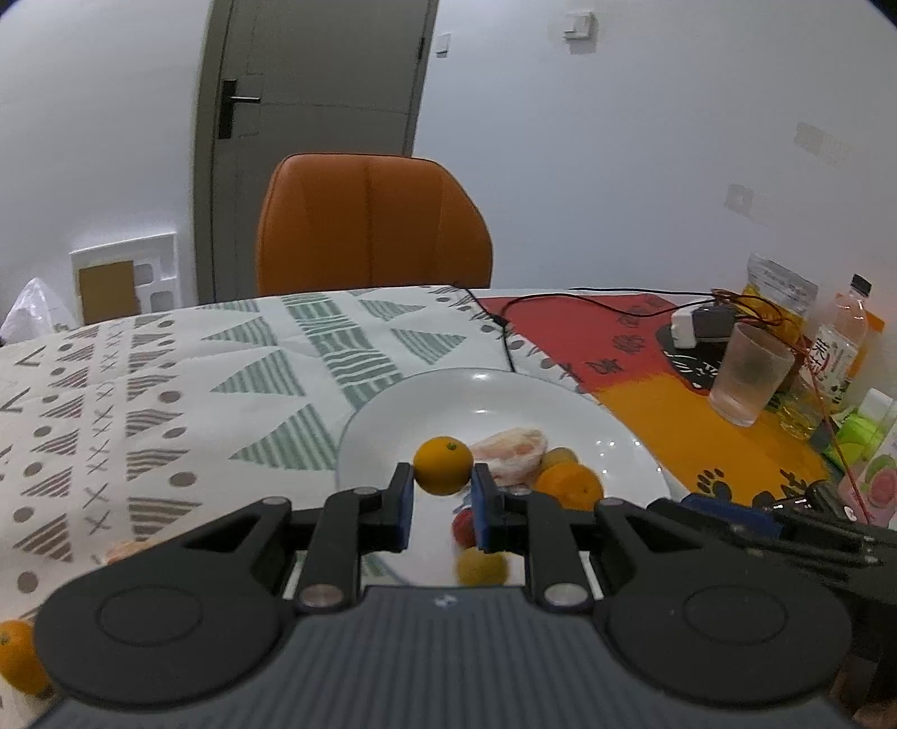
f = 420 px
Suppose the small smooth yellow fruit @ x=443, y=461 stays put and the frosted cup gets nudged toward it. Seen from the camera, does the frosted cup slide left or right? left
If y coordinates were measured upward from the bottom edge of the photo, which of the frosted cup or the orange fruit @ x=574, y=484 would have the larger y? the frosted cup
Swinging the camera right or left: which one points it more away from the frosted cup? left
